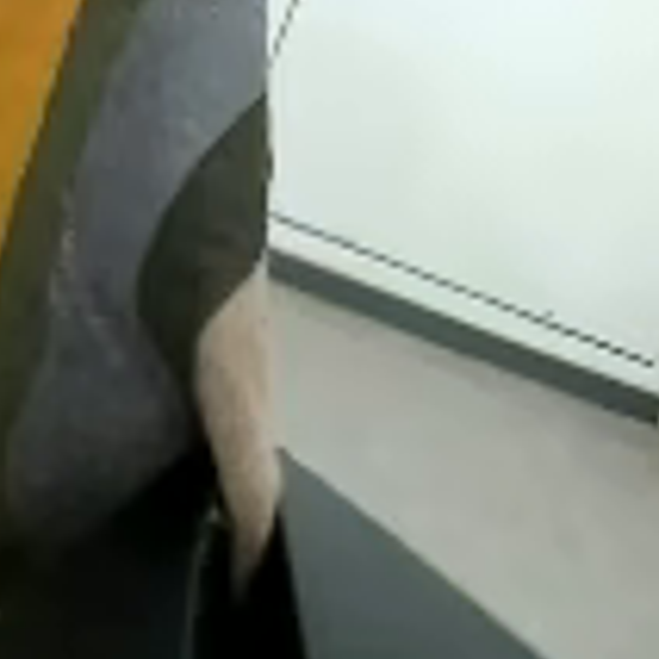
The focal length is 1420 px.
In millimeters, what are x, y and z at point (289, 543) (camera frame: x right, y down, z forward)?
(-4, 20, 137)

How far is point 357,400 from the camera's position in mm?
3328

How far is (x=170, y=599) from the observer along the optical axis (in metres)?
0.124

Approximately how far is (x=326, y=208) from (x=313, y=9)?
0.491m

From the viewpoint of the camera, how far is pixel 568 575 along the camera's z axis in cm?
305.5

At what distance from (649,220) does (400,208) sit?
21.89 inches

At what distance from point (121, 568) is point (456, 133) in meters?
3.136

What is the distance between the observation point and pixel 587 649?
9.373ft

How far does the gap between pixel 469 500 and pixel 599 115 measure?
34.84 inches

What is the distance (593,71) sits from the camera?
3100 mm

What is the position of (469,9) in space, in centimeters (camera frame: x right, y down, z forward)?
(29.5, -68.0, 305.1)

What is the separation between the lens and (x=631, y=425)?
3.725 meters

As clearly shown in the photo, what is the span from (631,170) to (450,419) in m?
0.709

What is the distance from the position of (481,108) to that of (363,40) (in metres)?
0.303

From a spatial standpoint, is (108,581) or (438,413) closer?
(108,581)

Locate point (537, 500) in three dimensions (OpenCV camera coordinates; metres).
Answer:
(0.463, 0.382, 3.258)

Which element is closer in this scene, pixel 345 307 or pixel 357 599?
pixel 357 599

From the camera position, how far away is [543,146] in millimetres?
3210

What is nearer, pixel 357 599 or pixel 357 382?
pixel 357 599

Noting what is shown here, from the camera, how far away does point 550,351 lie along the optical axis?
3.569m

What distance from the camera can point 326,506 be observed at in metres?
0.148
